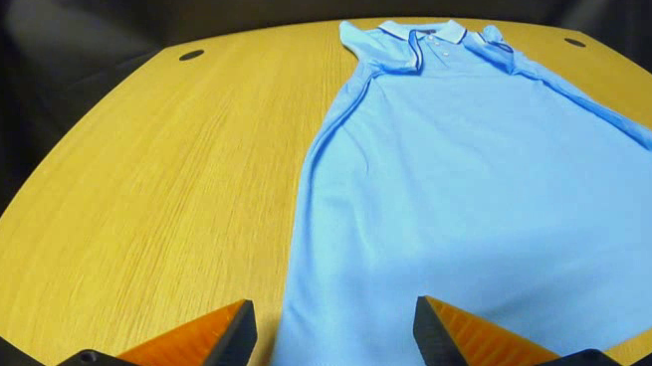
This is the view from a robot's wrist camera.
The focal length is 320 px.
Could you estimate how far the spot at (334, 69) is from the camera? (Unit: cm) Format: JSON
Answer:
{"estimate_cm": 40.5}
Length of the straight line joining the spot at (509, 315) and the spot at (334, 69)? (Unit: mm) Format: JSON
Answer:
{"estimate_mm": 380}
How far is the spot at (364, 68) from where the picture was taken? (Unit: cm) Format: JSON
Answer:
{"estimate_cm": 36.9}
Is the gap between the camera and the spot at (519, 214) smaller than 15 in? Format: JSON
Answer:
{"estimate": true}
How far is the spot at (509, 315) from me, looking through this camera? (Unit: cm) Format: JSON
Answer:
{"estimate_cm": 14.5}
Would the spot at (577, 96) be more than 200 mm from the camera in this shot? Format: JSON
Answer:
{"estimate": true}
